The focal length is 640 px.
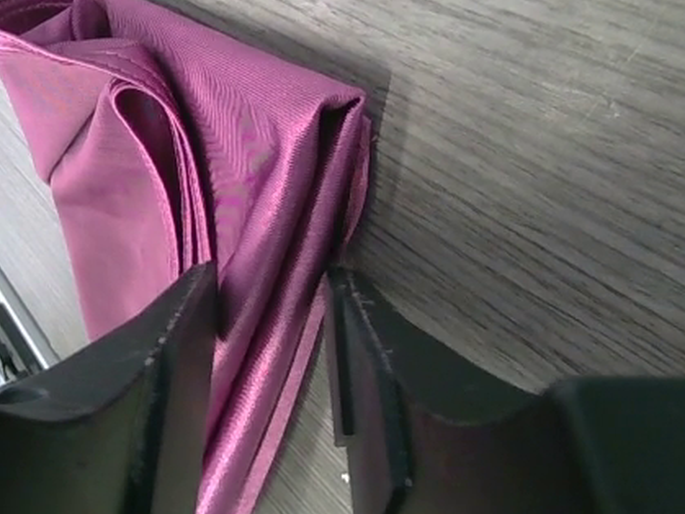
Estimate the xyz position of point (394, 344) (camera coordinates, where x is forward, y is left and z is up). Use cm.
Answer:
(9.7, -0.7, -1.3)

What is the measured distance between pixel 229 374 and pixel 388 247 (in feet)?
0.161

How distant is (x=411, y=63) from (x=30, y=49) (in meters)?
0.104

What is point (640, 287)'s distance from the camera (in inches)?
4.13

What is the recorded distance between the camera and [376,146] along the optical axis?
0.442ft

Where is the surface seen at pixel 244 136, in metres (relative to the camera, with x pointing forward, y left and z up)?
(0.143, 0.022, 0.027)

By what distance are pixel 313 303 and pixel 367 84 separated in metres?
0.053

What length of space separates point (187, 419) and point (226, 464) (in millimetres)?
78

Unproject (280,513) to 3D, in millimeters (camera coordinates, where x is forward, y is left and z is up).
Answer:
(236, 23, -91)

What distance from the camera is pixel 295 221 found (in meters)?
0.136

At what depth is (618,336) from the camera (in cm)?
11.1

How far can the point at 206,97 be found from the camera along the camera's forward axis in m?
0.148

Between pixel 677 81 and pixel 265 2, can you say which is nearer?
pixel 677 81

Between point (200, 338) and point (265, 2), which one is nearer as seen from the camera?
point (200, 338)

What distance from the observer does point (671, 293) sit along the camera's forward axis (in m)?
0.102

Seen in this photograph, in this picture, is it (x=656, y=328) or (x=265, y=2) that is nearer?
(x=656, y=328)

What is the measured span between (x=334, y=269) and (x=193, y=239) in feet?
0.166

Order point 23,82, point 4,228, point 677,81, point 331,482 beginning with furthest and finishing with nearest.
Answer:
point 4,228 > point 331,482 > point 23,82 > point 677,81

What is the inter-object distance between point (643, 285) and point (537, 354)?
0.087 ft

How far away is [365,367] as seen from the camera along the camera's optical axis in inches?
3.57

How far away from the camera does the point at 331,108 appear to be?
12.7 cm

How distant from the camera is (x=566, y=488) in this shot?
0.112ft

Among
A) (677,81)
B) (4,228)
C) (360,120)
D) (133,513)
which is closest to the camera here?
(133,513)
